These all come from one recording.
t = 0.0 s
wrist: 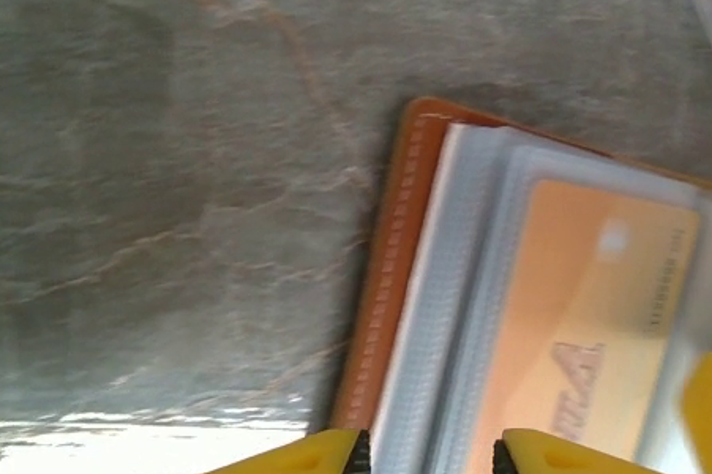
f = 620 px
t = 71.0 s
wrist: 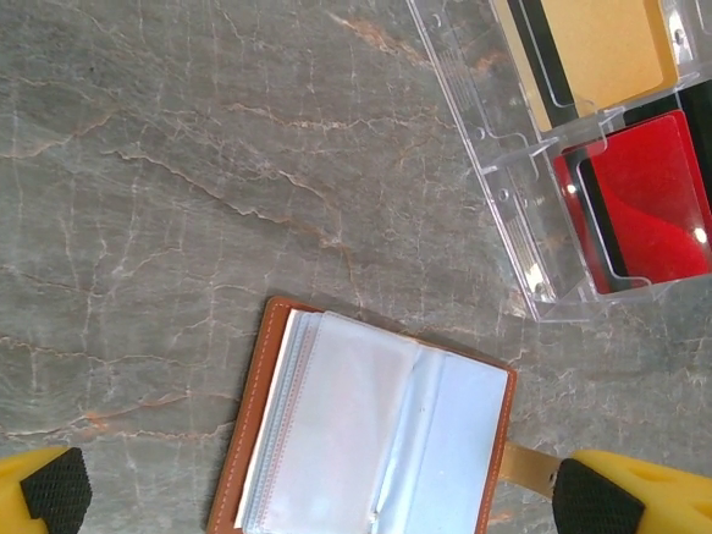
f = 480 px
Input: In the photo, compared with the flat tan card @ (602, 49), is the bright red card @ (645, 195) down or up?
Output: down
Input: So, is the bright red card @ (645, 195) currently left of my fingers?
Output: no
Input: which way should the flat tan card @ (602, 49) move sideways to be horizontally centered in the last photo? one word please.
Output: left
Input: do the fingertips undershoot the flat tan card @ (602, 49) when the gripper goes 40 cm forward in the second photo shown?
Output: no
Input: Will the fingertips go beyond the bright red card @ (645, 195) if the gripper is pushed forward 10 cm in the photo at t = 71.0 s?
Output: no
